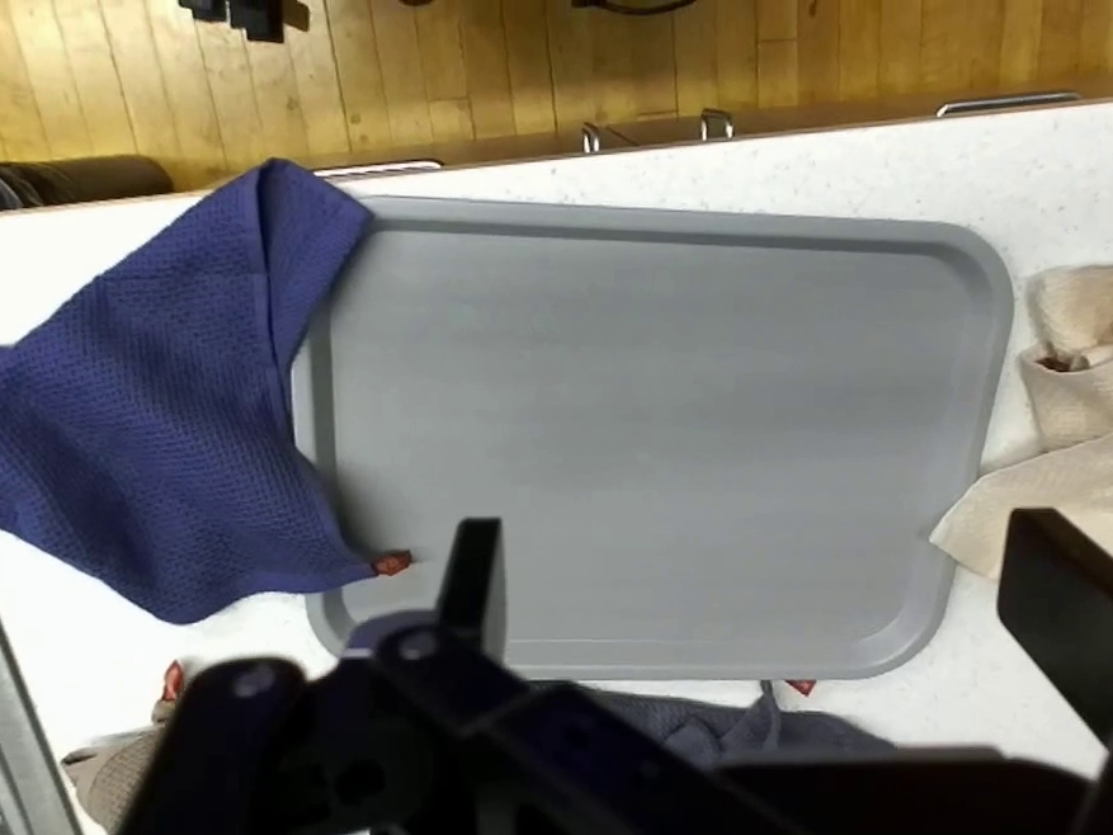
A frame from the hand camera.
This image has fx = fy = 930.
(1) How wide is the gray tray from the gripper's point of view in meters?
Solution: 0.41
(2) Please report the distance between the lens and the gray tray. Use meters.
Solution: 0.55
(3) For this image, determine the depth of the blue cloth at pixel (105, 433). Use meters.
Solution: 0.51
